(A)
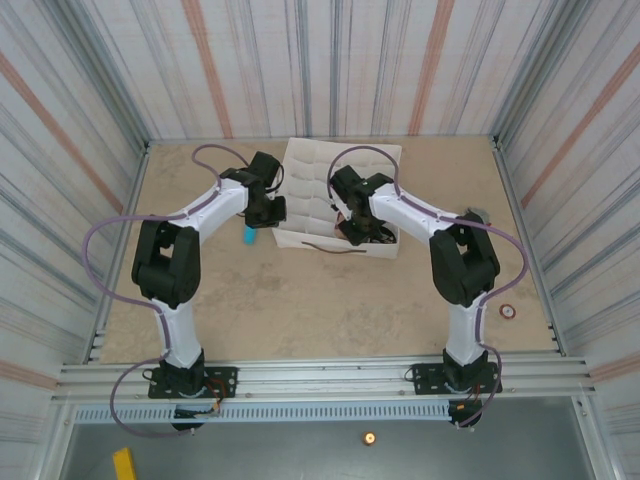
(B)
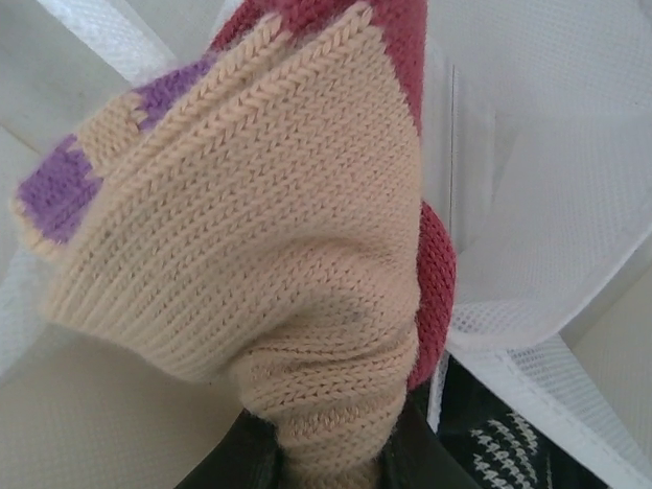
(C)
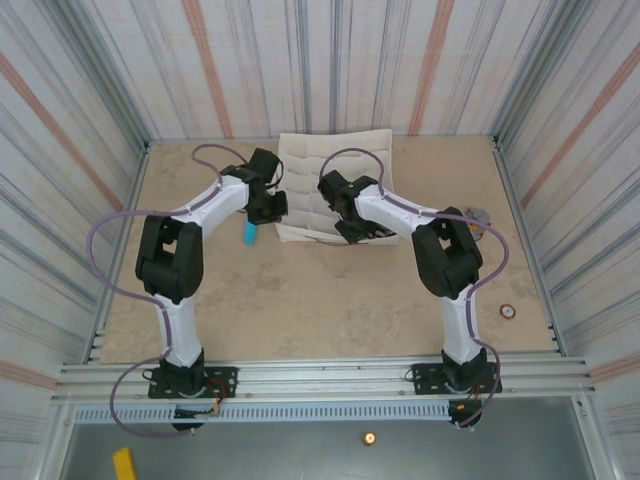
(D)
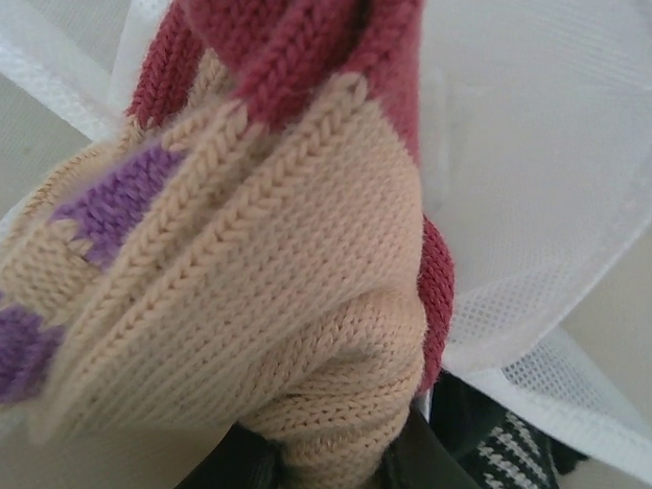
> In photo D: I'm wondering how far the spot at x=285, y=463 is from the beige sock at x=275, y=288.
1.2 in
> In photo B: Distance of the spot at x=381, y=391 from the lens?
2.5 in
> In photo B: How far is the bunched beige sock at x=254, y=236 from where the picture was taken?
2.3 in
